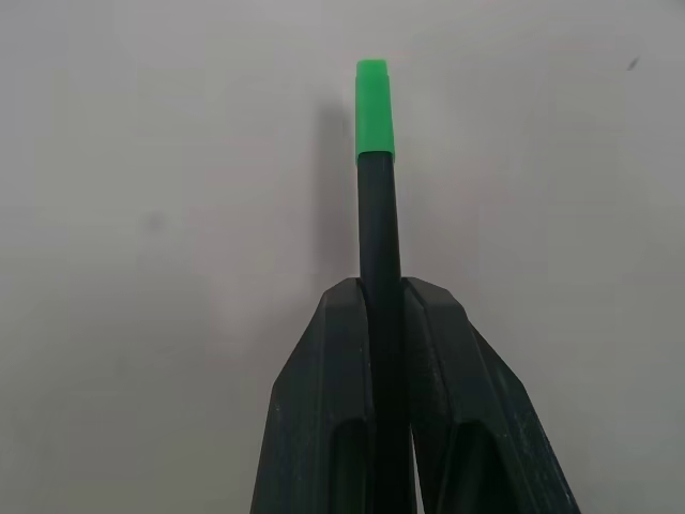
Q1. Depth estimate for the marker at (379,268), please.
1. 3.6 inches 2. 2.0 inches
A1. 1

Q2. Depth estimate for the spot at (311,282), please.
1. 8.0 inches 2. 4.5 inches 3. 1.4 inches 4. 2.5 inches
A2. 2

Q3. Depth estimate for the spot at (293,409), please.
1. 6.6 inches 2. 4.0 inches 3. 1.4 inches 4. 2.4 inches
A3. 4

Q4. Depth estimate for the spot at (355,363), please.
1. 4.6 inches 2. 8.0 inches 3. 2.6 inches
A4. 3

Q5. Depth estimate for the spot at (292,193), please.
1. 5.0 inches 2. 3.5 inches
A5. 1

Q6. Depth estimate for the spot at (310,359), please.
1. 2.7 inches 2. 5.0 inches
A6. 1

